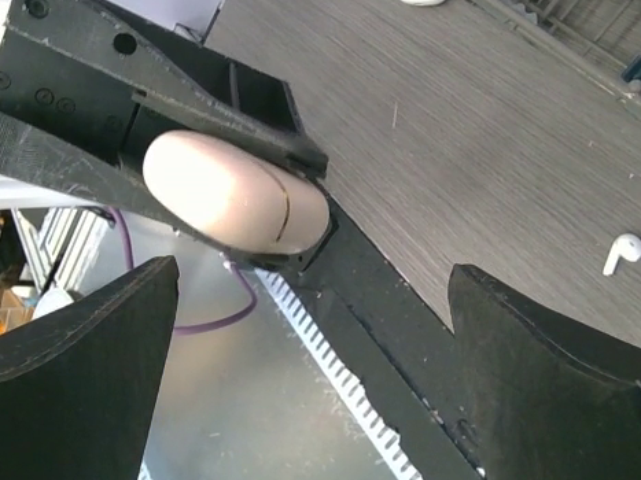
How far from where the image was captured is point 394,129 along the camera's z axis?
1.553 feet

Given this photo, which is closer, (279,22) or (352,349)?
(352,349)

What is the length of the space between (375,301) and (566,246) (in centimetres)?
17.0

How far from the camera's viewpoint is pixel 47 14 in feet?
0.57

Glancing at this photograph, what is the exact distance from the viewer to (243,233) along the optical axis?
0.456 feet

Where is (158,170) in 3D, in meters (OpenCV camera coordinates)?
(-0.045, -0.019, 0.148)

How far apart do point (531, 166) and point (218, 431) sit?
449mm

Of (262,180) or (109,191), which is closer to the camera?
(262,180)

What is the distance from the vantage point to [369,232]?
48.9 centimetres

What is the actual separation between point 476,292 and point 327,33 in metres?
0.47

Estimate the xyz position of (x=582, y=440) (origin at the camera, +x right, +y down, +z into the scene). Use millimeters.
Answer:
(36, 28, 75)

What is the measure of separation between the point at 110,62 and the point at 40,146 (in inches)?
1.52

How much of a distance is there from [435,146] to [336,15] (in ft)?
0.60

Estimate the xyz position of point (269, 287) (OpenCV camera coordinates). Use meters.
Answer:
(-0.054, 0.050, 0.573)

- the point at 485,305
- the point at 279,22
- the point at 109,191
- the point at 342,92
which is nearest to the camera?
the point at 485,305

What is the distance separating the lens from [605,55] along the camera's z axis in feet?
1.16

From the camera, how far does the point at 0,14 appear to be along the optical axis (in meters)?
0.19

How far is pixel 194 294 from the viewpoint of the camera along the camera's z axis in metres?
0.67

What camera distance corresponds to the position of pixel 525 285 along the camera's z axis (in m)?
0.39

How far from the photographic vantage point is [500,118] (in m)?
0.41

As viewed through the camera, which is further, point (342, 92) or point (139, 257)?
point (139, 257)

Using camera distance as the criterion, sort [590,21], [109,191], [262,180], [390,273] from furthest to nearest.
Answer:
[390,273] → [590,21] → [109,191] → [262,180]

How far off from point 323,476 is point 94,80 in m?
0.43
